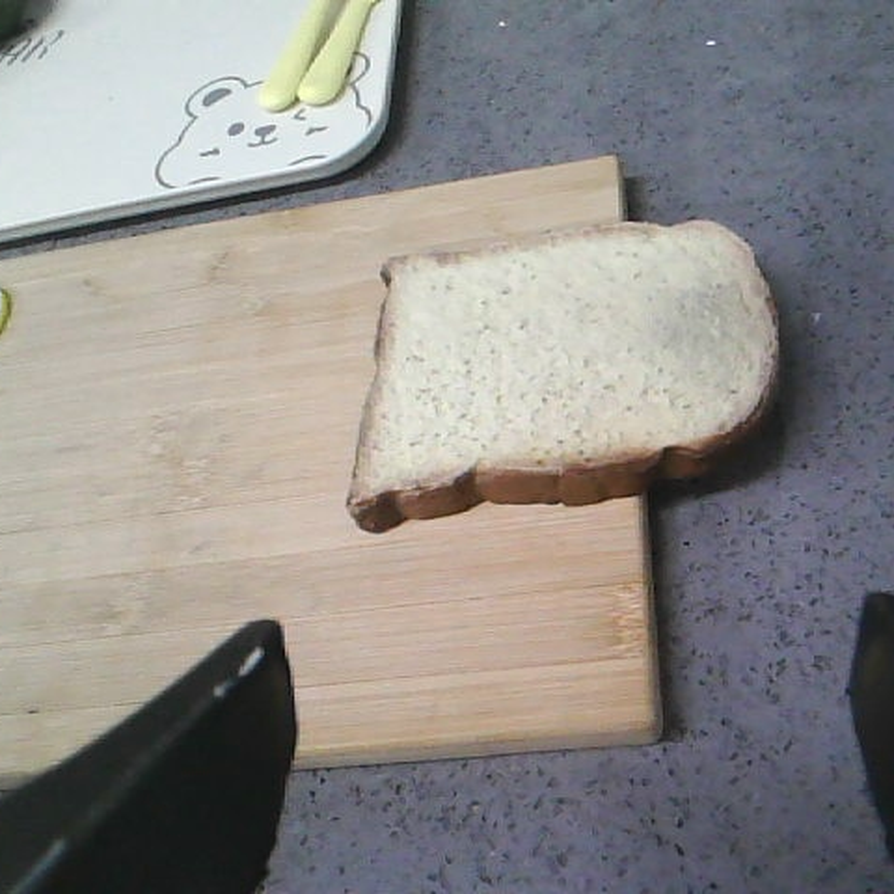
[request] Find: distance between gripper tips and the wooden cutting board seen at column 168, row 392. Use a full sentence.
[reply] Measured from the fingertips, the wooden cutting board is 287 mm away.
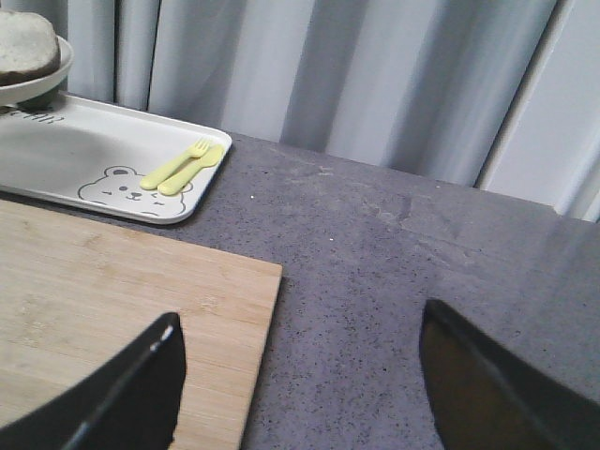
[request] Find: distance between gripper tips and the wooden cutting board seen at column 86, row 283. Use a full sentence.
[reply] Measured from the fingertips, the wooden cutting board is 308 mm away.
